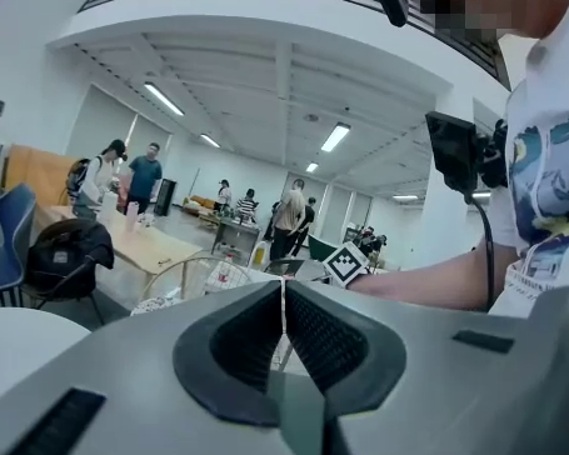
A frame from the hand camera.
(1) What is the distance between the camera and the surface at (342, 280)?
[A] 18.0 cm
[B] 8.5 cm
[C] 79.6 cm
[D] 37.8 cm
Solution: [D] 37.8 cm
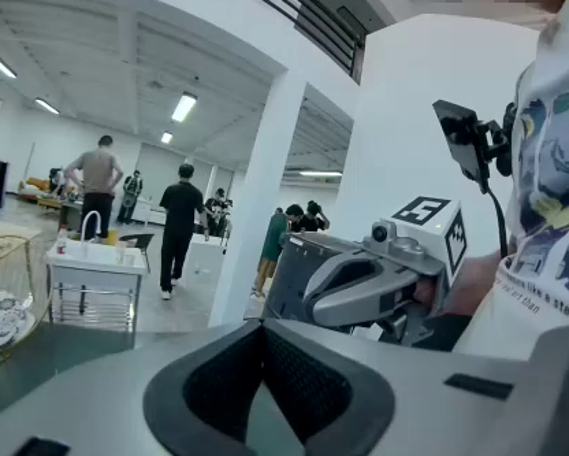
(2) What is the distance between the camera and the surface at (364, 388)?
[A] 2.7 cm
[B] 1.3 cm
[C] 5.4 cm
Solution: [C] 5.4 cm
